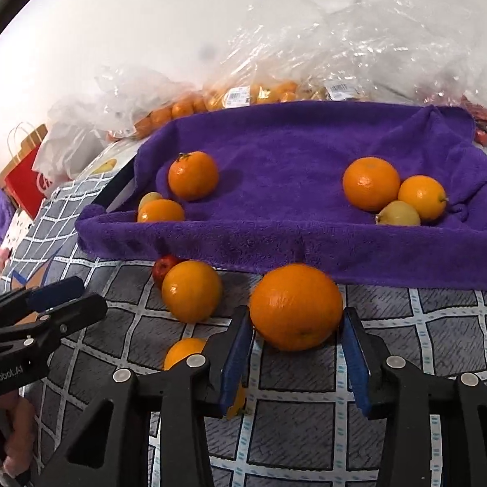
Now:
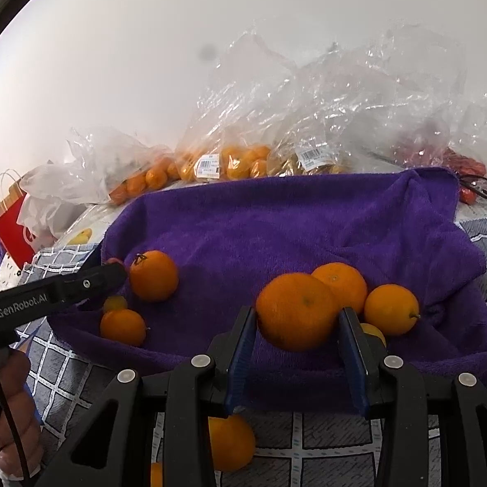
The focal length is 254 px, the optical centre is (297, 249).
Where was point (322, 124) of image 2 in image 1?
[350, 61]
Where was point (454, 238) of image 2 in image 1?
[472, 151]
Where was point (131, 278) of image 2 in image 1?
[169, 177]
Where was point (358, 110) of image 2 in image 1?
[384, 51]
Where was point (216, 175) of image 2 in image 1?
[246, 104]
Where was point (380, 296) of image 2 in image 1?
[412, 184]
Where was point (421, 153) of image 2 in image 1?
[441, 94]
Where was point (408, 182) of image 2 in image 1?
[429, 113]
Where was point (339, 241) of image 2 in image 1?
[369, 152]
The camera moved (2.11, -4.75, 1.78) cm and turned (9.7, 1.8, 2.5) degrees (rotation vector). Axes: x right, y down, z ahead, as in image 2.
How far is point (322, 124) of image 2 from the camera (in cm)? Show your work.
Same point in image 1: (350, 61)
Lens distortion: too large to triangulate
Depth by eye ~ 28.7 cm
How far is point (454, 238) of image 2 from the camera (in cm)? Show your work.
Same point in image 1: (472, 151)
Lens distortion: too large to triangulate
Depth by eye ~ 15.0 cm
